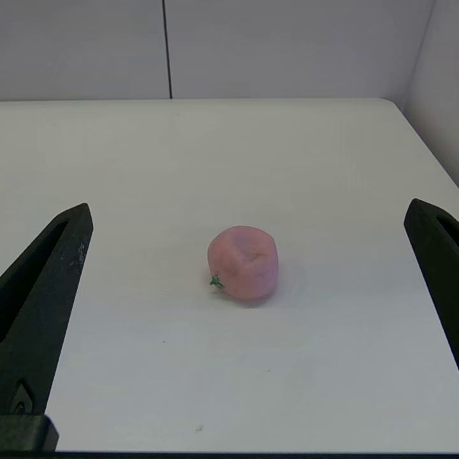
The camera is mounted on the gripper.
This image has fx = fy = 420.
- object width the peach (mm): 63
- the peach depth (from camera) (mm): 373
